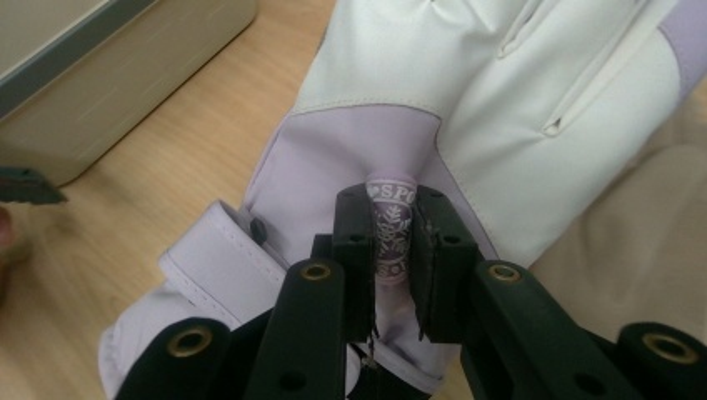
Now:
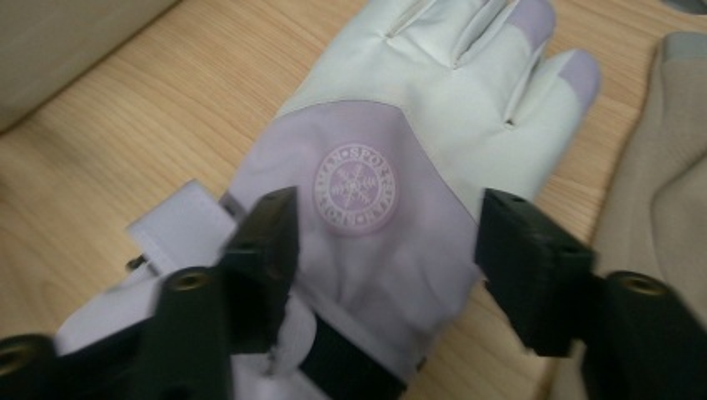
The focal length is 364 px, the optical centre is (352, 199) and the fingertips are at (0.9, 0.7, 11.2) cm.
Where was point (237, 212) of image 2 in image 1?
[270, 234]
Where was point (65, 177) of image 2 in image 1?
[122, 214]
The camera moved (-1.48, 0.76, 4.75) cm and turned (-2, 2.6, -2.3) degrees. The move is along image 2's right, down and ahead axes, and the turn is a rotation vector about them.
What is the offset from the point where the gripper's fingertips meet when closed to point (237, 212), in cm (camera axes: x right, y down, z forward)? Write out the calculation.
Same point in image 1: (270, 234)
Lens distortion: too large to triangulate
Estimated depth ≈ 11.8 cm
Right of the camera = (x - centre x) * depth / focal length = (237 - 352) * 11.8 / 364 = -3.7 cm
Down from the camera = (y - centre y) * depth / focal length = (212 - 199) * 11.8 / 364 = 0.4 cm
Offset = (right, down, depth) - fingertips = (-3.7, 0.4, 11.8) - (0.9, 0.7, 11.2) = (-4.6, -0.3, 0.6) cm
Would closing now pinch that exact spot? maybe
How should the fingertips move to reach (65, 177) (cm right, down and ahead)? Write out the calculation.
Same point in image 1: (122, 214)
Lens distortion: small
With the camera's turn undone = (122, 214) rotated by (2, -2.6, 2.3) degrees = (98, 192)
Parallax in x = 98 - 65 = 33 px
Pixels from centre = 98 - 352 = -254 px
Depth = (focal length * move right - pixels from centre * move ahead) / parallax = (364 * (-1.48) - (-254) * 4.75) / 33 = (-538.72 - (-1206.5)) / 33 = 667.78 / 33 = 20.2 cm
Right of the camera ≈ -16.1 cm
Down from the camera ≈ -1.2 cm
Offset = (right, down, depth) - fingertips = (-16.1, -1.2, 20.2) - (0.9, 0.7, 11.2) = (-17.0, -1.9, 9.0) cm
Would closing now pinch that exact spot? no
